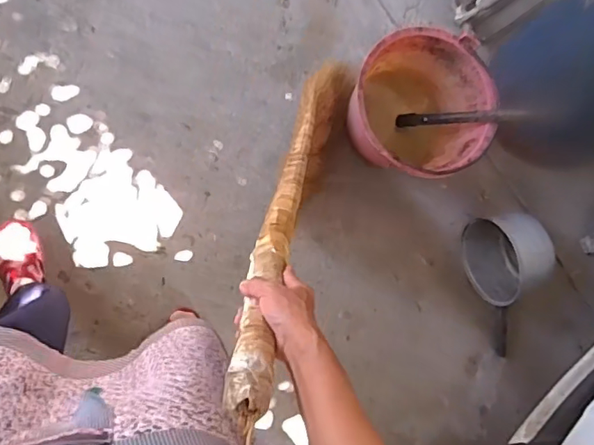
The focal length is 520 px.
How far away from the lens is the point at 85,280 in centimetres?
109.0

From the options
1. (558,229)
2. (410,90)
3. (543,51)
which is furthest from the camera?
(558,229)

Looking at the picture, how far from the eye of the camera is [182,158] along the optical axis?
3.721 feet

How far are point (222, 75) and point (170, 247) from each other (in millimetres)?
393

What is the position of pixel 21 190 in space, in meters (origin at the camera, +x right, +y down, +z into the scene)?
(-0.568, -0.067, 1.078)

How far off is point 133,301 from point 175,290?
8.9 centimetres

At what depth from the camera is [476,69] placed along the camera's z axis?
3.475 feet

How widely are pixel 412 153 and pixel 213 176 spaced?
459 mm

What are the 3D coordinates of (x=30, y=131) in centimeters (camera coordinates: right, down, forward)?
(-55.0, -18.8, 108.1)

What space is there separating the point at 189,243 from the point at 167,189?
0.410 ft

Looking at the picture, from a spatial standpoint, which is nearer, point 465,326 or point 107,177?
point 107,177

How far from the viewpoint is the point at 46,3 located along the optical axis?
109.9 centimetres

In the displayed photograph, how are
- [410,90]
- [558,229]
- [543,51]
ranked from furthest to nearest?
1. [558,229]
2. [410,90]
3. [543,51]

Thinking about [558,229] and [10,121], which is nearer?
[10,121]

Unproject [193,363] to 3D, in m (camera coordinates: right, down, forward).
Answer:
(-0.106, 0.143, 0.531)

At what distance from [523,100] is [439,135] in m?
0.187

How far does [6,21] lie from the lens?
1080 millimetres

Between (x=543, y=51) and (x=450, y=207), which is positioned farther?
(x=450, y=207)

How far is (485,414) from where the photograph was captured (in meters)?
1.256

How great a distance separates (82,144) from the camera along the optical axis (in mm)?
1098

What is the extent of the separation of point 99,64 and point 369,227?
68.9 centimetres

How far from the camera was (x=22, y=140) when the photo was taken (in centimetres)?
107.9

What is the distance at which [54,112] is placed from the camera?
108.9cm
